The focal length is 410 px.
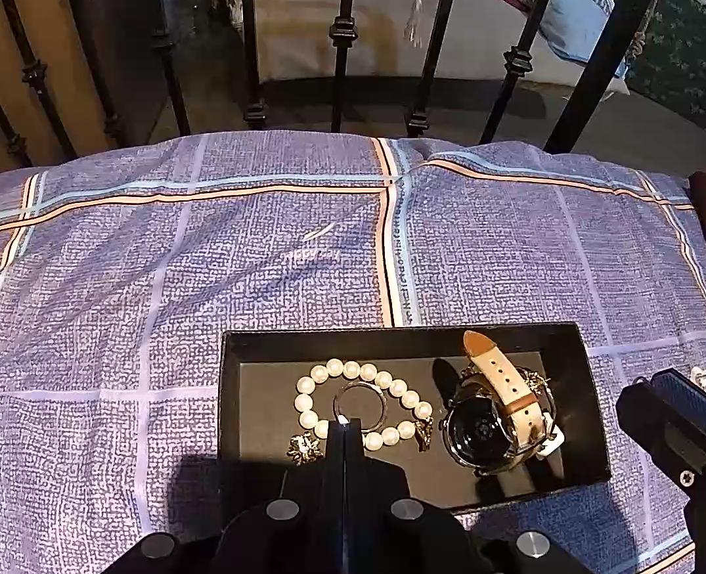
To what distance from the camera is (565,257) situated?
0.283 metres

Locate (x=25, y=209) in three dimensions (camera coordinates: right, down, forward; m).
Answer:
(-0.280, -0.075, 0.258)

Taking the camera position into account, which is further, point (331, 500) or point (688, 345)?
point (688, 345)

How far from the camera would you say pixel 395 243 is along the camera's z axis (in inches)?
10.70

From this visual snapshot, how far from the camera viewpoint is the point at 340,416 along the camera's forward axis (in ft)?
0.679

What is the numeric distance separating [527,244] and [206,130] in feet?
3.420

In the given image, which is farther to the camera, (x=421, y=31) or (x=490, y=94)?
(x=490, y=94)

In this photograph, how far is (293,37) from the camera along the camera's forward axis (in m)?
0.798

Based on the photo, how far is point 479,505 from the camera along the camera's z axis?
0.189 metres

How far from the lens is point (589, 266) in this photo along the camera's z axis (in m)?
0.281

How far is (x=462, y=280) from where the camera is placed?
26.4cm

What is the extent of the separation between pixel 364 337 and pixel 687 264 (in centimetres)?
33.7

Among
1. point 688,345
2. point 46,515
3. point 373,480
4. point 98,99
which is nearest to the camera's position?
point 373,480

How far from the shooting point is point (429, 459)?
0.669 ft

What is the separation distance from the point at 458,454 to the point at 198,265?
0.632ft

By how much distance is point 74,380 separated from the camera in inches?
7.79

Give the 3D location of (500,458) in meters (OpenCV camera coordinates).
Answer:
(0.083, 0.093, 0.199)

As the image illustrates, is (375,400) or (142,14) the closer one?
(375,400)

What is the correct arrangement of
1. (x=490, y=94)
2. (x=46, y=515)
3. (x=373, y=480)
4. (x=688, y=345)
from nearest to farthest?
(x=373, y=480), (x=46, y=515), (x=688, y=345), (x=490, y=94)

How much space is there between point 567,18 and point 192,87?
3.896ft

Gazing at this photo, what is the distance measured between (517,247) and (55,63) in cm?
63.5

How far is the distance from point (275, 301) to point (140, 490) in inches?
5.33

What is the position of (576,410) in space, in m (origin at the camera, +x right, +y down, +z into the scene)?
(0.133, 0.070, 0.203)
